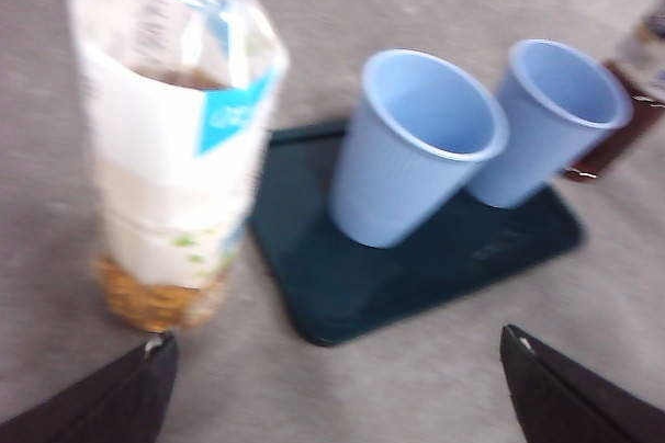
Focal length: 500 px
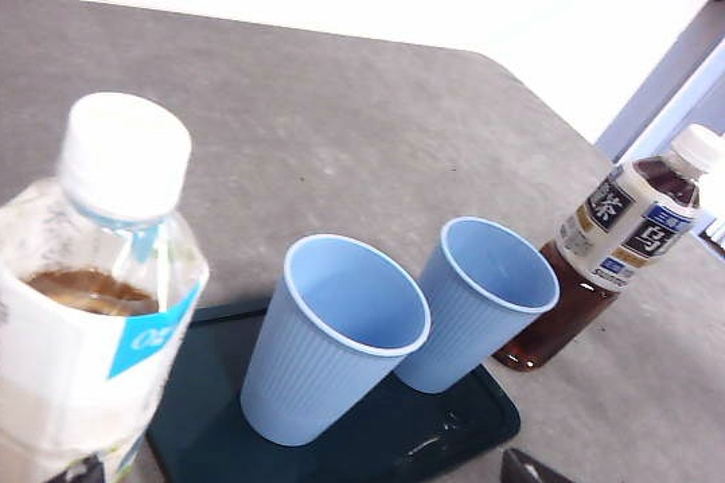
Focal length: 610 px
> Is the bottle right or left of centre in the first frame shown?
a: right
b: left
b
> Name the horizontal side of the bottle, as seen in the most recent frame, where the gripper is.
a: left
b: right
a
